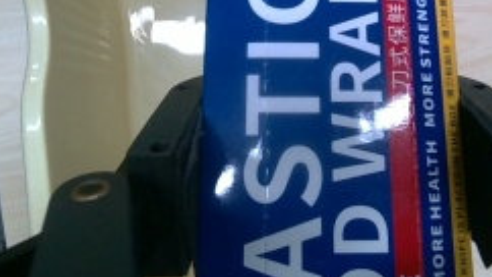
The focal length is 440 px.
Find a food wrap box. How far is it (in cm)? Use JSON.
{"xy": [334, 239], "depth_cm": 8.2}
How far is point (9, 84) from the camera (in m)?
0.336
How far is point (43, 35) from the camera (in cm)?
20.5
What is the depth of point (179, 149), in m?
0.072
